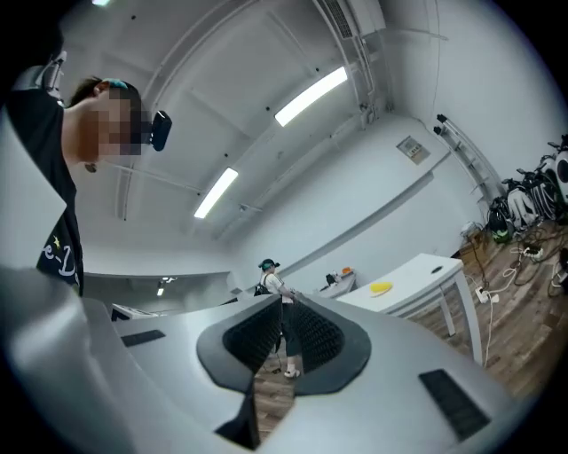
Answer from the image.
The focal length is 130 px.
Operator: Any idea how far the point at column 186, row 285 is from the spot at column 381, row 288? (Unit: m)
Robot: 7.77
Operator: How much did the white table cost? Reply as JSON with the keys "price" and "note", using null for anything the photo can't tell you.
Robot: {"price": null, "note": "The photo doesn't show what the table cost."}
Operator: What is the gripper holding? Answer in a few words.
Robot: Nothing
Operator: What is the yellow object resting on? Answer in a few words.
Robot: A white table
